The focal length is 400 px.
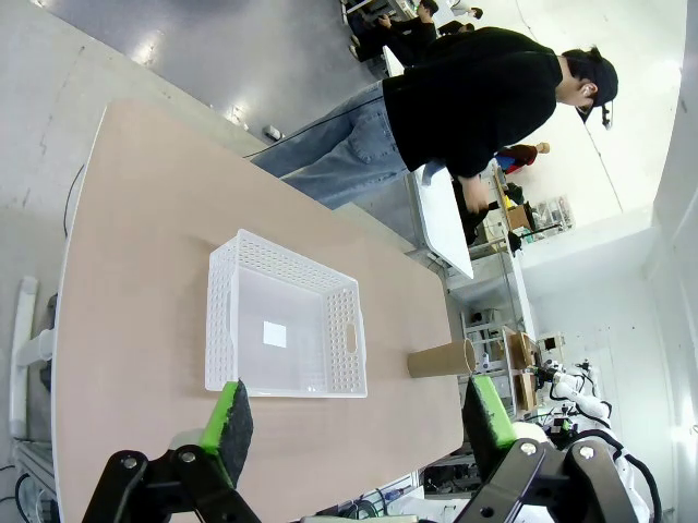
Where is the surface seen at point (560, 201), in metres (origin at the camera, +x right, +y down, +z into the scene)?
(2.398, -0.752, 4.004)

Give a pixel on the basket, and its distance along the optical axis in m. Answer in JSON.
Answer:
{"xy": [287, 330], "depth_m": 0.630}

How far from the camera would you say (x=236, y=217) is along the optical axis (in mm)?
595

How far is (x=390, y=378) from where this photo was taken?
86.9 cm

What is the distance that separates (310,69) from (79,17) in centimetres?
191.1

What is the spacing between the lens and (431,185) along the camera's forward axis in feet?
5.365

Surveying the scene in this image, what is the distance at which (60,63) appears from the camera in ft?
3.647

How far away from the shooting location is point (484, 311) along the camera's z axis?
13.684 ft

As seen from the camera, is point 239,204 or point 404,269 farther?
point 404,269

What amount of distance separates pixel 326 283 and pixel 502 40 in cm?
88.2

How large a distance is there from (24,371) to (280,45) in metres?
2.617

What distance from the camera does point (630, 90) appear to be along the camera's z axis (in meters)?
3.174

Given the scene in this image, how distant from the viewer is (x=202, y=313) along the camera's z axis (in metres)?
0.500

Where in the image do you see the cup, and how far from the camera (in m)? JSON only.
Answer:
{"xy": [441, 356], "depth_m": 0.919}

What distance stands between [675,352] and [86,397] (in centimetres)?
489.3

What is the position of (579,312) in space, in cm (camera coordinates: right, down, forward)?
(276.6, 53.8, 415.9)

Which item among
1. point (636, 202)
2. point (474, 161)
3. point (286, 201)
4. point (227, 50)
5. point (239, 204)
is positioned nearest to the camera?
point (239, 204)

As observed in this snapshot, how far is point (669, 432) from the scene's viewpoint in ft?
10.563

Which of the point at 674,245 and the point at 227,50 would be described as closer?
the point at 227,50
